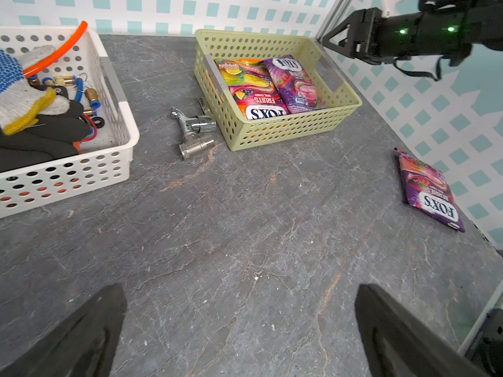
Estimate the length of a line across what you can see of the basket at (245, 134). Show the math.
Physical size ≈ 22.3 cm
Edges: (266, 34), (289, 139)
Apparent size = √((289 − 266)² + (139 − 34)²) = 107 px
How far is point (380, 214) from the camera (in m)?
0.456
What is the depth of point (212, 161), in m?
0.397
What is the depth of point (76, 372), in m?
0.077
